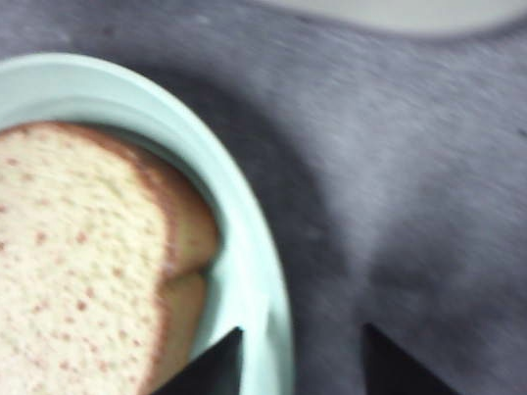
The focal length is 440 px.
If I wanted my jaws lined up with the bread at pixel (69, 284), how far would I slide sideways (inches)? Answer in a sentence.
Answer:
To line the gripper up with the bread at pixel (69, 284), it needs to move 3.0 inches to the left.
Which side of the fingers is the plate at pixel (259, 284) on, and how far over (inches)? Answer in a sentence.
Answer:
Measured sideways from the fingers, the position of the plate at pixel (259, 284) is 0.5 inches to the left.
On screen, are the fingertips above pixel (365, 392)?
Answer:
Yes.
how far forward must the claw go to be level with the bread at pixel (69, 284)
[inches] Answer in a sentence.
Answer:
Along the tool axis, the bread at pixel (69, 284) sits beyond the tool tip by 0.9 inches.
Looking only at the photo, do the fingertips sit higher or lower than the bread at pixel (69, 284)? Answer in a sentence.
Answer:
The fingertips are lower in the photo.
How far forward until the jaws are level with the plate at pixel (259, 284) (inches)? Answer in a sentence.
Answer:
The fingertips would come level with the plate at pixel (259, 284) after a forward move of 0.6 inches.
